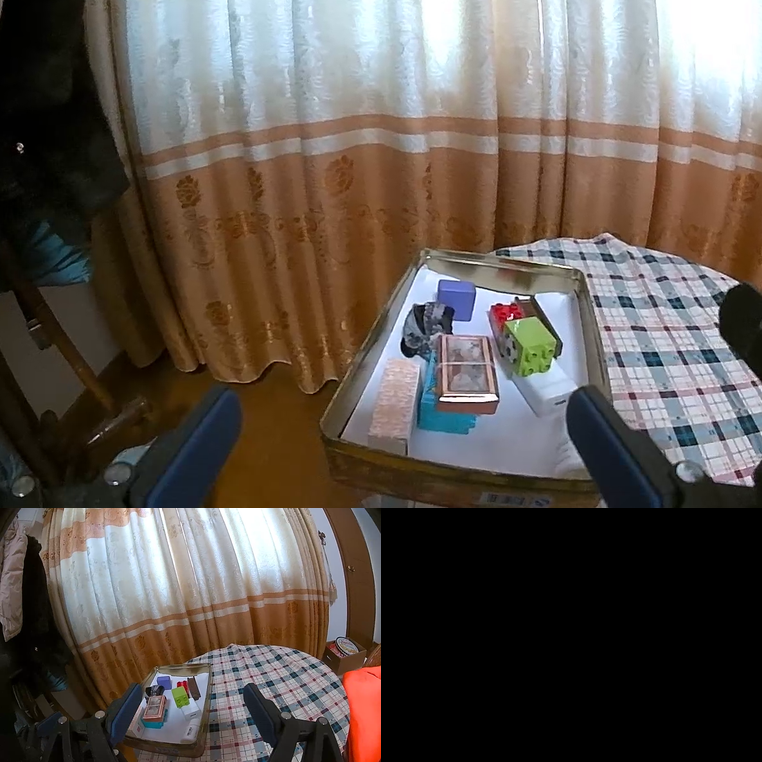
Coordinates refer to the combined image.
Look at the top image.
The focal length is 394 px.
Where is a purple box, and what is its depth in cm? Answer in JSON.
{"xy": [457, 297], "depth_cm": 39.6}
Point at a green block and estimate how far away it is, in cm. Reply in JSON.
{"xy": [532, 347], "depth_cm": 29.5}
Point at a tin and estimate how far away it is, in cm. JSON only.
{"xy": [457, 484], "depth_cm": 21.3}
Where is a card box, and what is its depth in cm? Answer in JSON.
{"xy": [466, 372], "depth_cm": 27.5}
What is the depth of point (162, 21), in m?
0.639
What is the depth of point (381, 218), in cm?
87.2
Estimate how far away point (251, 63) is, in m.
0.672
